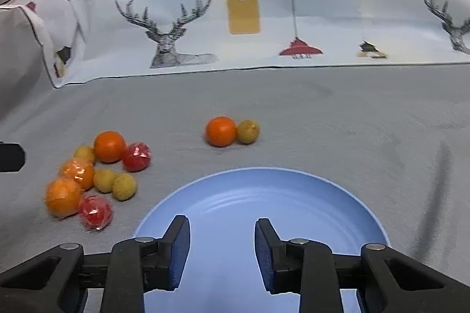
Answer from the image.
<question>Exceeds 20 millimeters in width: the red fruit at pixel 138,157?
A) Yes
B) No</question>
<answer>A) Yes</answer>
<question>Which is closer to the camera if you compare the red fruit at pixel 138,157 and the blue plate at pixel 222,285?
A) the blue plate
B) the red fruit</question>
<answer>A) the blue plate</answer>
